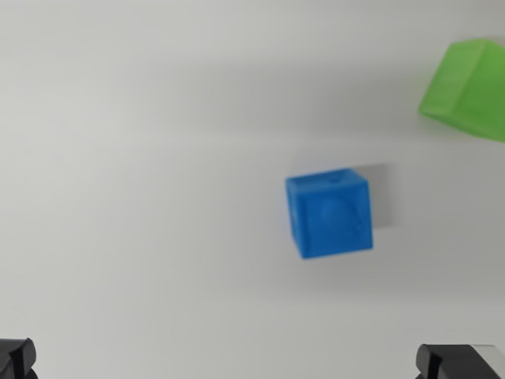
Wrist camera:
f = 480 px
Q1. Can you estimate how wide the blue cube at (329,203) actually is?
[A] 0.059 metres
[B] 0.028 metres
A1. A

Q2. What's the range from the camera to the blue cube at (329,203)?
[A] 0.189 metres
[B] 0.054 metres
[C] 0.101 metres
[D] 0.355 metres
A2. D

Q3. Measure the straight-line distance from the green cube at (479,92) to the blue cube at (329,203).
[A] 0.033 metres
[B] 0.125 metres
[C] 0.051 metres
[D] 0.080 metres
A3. B

